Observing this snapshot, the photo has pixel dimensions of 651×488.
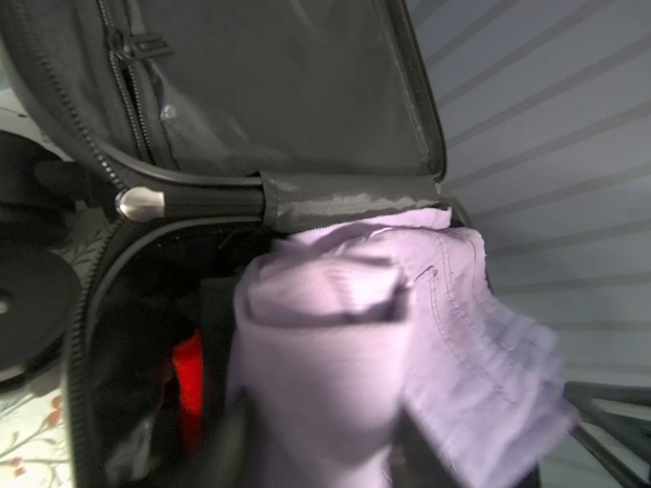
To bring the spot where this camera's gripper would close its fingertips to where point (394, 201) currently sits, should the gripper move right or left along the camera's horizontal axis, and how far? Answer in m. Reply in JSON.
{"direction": "right", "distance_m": 0.061}

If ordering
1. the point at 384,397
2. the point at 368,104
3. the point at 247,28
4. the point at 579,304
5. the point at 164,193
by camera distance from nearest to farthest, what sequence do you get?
the point at 384,397, the point at 164,193, the point at 247,28, the point at 368,104, the point at 579,304

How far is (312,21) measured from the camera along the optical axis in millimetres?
251

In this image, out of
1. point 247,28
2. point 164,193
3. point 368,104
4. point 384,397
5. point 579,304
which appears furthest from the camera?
point 579,304

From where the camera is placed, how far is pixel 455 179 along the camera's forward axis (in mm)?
436

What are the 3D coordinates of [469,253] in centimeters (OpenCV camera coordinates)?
(13.8, 0.9, 27.0)

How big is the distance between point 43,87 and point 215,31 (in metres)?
0.110

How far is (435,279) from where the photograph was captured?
23.4 centimetres

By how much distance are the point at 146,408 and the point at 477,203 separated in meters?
0.455

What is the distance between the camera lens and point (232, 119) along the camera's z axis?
155 mm

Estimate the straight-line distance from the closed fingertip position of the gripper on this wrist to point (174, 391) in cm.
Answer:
8.9

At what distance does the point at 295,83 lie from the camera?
0.208 meters

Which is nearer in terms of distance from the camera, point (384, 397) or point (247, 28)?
point (384, 397)

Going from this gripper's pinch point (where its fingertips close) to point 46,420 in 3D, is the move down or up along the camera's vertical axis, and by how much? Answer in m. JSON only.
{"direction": "down", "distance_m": 0.039}

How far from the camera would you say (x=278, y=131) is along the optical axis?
0.589 feet

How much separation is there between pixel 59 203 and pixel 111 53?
0.072 metres

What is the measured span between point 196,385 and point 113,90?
0.430ft

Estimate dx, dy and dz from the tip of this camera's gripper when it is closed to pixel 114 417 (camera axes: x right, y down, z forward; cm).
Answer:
(-7.1, 0.7, 0.1)

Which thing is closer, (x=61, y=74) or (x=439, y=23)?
(x=61, y=74)

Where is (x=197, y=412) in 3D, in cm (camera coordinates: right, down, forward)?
(-6.6, 8.2, 13.9)

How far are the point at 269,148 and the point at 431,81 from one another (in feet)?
1.180

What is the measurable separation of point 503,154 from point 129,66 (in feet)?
1.403

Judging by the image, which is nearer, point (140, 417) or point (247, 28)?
point (140, 417)

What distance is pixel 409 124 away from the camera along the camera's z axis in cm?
32.1

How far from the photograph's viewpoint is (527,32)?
0.336 metres

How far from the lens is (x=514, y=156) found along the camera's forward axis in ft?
1.242

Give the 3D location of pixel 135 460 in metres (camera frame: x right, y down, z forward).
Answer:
(-0.074, 0.079, 0.104)
